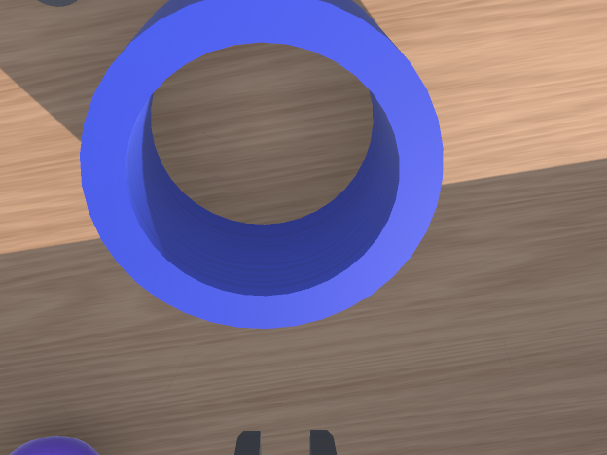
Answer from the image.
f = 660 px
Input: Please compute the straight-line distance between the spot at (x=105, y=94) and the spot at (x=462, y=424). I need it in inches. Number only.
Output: 8.4
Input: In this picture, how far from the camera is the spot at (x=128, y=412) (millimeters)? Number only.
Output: 281
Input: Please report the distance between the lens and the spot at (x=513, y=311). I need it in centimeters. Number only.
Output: 26.8
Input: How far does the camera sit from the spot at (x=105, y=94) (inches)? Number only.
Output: 6.7
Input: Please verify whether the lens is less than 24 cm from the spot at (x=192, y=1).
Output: Yes.
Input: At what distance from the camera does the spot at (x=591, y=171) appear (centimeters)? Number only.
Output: 24.1
